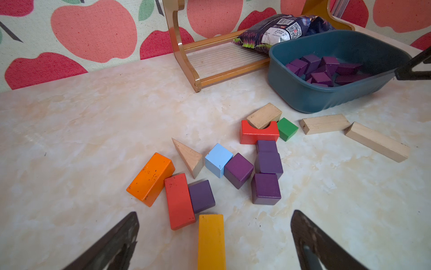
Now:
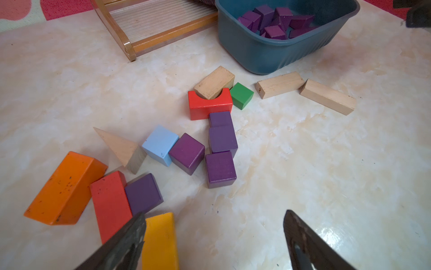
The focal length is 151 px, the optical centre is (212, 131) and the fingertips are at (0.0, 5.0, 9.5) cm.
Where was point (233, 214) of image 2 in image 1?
[274, 232]
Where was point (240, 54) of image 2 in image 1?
[287, 94]
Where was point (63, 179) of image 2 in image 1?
[151, 171]
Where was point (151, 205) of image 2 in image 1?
[207, 205]
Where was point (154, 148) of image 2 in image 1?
[214, 161]
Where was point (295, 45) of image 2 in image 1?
[341, 91]
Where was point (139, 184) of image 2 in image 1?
[198, 186]
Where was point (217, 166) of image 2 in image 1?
[263, 185]
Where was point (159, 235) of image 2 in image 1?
[213, 230]
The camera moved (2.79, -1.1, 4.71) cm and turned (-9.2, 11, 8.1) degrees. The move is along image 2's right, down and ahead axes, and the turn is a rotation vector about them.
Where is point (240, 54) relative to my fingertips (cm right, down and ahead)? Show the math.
Same point in image 1: (287, 94)
Lens distortion: small
Corrected for the turn = (287, 94) rotated by (9.2, -11, -8.1) degrees = (249, 62)
Shift in x = 249 - 240 = 9 px, too small to triangulate
Estimated depth ≈ 25.0 cm
Right of the camera ≈ 4.7 cm
Down from the camera ≈ -12.0 cm
From the fingertips = (right, down, depth) - fingertips = (4.7, -12.0, 25.0) - (0.0, 5.0, 9.5) = (4.7, -17.0, 15.5) cm
Between the fingers? no
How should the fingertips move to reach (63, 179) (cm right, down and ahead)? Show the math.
Same point in image 1: (151, 171)
Lens distortion: small
Corrected for the turn = (151, 171) rotated by (9.2, -11, -8.1) degrees = (122, 159)
Shift in x = 122 - 63 = 59 px
Pixels from centre = 122 - 212 = -90 px
Depth = (focal length · move right - pixels from centre · move ahead) / shift = (151 · 2.79 - (-90) · 4.71) / 59 = (421.29 - (-423.9)) / 59 = 845.19 / 59 = 14.3 cm
Right of the camera ≈ -14.1 cm
Down from the camera ≈ 4.3 cm
From the fingertips = (right, down, depth) - fingertips = (-14.1, 4.3, 14.3) - (0.0, 5.0, 9.5) = (-14.1, -0.7, 4.8) cm
Between the fingers? no
